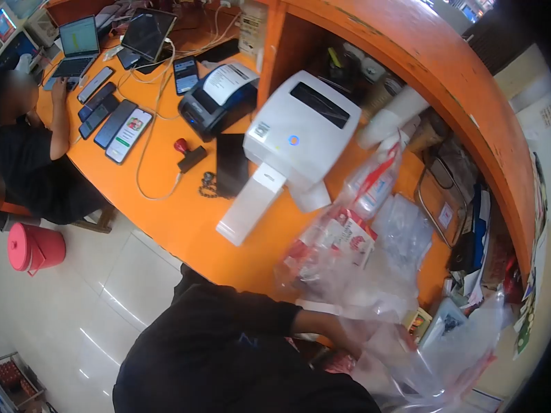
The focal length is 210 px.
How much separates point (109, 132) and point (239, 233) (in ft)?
1.576

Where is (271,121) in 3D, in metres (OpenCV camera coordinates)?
(-0.005, -0.159, 0.380)

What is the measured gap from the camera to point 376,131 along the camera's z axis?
0.487 metres

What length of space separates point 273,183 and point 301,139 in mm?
113

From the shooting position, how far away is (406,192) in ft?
1.866

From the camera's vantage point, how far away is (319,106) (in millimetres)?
386

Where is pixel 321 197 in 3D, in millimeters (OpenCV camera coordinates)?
(111, -23, 505)

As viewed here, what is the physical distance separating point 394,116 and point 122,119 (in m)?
0.725

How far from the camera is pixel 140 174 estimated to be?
467 mm

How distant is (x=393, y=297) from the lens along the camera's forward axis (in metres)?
0.472

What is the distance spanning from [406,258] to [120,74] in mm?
1092

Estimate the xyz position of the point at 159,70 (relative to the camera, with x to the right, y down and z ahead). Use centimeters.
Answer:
(-35.1, -43.2, 49.4)

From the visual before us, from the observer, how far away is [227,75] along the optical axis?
1.389 ft

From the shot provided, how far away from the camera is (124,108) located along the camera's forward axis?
466 mm

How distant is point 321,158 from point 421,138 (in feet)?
1.421

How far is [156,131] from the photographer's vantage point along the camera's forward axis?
48.3 centimetres

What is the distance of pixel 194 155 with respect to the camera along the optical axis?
47.9 centimetres

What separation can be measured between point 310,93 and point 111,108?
58.3cm
